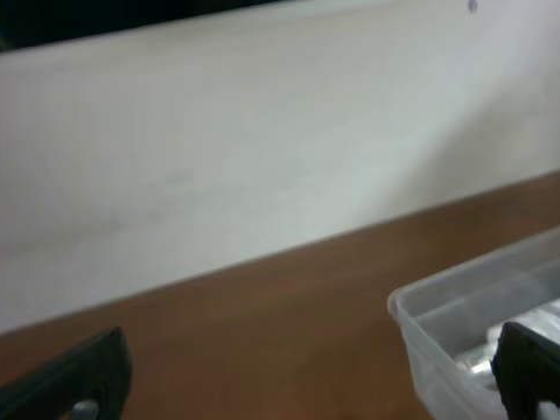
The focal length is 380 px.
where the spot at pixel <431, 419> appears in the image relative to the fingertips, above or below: below
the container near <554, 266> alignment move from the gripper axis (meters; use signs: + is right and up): (+0.245, -0.149)
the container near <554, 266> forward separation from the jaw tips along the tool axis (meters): 0.252
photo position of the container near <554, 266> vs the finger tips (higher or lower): higher
